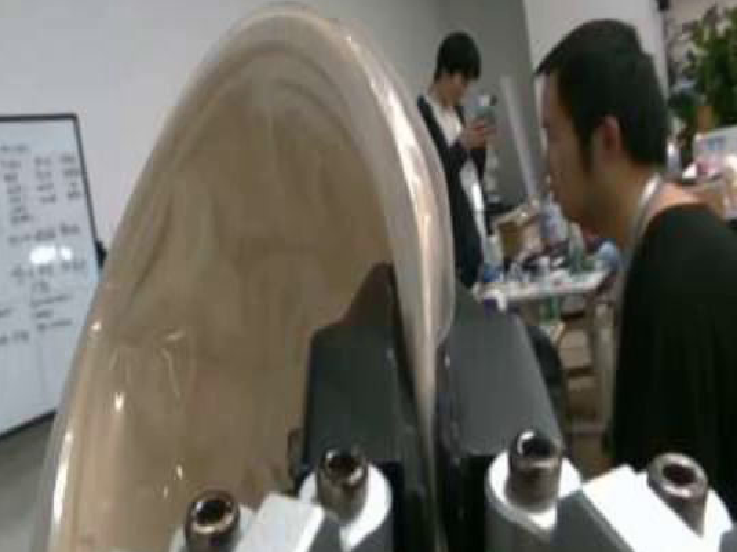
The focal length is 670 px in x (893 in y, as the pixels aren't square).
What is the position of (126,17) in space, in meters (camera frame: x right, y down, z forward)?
(-1.157, -0.927, 3.135)

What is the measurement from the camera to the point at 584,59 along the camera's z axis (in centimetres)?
107.4

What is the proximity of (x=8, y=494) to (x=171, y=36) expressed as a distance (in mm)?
1813

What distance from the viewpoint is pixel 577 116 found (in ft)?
3.535

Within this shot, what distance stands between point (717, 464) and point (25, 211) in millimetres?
2425

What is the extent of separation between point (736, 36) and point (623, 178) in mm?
4228

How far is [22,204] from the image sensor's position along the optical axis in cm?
250.6

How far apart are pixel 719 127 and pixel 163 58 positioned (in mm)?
3563

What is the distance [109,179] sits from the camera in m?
2.990

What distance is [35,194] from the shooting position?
2552 millimetres

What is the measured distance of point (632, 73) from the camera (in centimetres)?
106.1

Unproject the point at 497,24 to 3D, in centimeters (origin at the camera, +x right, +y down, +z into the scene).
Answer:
(118.0, -173.0, 611.2)

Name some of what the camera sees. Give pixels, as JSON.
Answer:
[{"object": "bowl", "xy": [241, 306]}]

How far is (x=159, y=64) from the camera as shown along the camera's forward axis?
130.31 inches

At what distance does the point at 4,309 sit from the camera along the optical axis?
7.909ft
